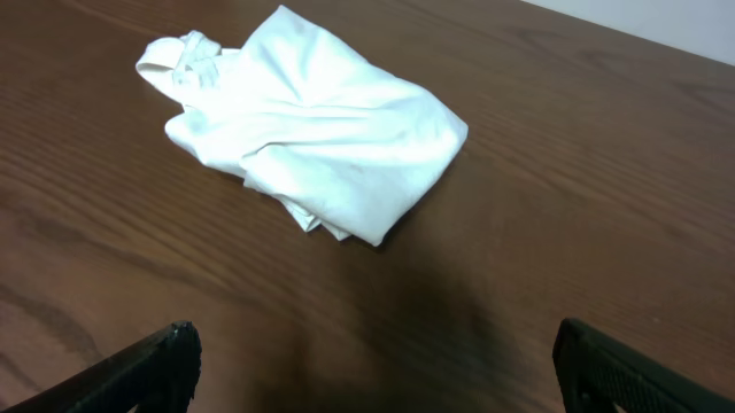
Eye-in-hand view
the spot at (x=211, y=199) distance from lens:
0.248 m
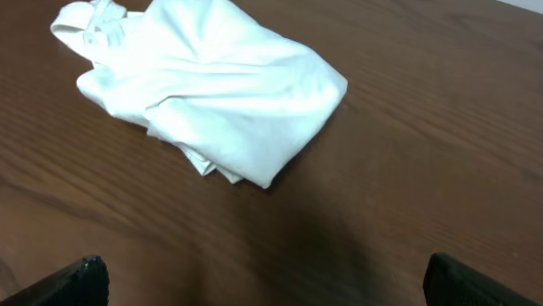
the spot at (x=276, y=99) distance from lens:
0.235 m
